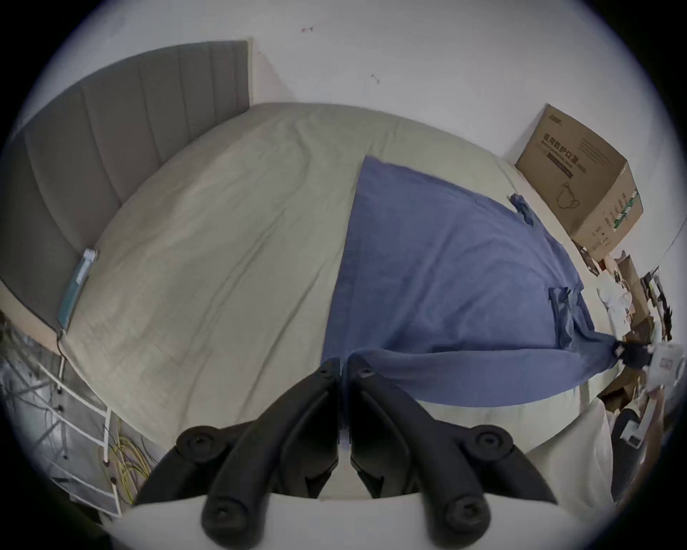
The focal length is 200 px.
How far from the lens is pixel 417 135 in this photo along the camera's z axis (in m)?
0.587

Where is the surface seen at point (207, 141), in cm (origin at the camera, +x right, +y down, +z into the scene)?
(-40.3, -39.6, 42.6)

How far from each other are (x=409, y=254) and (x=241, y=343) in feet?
0.751

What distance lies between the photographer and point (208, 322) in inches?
7.20

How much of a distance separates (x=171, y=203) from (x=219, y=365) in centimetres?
31.8

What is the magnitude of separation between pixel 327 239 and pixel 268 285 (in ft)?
0.315

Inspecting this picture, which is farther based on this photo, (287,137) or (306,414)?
(287,137)

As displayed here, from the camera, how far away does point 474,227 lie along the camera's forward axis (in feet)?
1.059

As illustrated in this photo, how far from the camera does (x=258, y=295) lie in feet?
0.684

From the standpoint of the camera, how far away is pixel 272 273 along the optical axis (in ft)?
0.739

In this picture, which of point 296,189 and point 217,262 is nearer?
point 217,262

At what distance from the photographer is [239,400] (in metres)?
0.150

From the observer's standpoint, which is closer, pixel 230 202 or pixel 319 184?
pixel 230 202

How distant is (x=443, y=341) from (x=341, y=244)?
17.0 cm

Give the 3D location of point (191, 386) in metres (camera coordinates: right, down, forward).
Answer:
(-0.151, 0.110, 0.144)

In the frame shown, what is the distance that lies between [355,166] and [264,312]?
0.333 m

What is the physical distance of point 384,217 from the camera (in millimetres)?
297

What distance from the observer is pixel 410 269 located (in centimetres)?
25.0

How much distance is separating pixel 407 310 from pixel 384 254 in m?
0.081

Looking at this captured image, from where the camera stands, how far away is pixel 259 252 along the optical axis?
23.8 centimetres

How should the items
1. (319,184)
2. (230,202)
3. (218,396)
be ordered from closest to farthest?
(218,396)
(230,202)
(319,184)

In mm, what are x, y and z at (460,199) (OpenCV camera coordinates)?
(245, -160, 365)

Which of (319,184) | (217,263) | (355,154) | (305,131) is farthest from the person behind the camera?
(305,131)
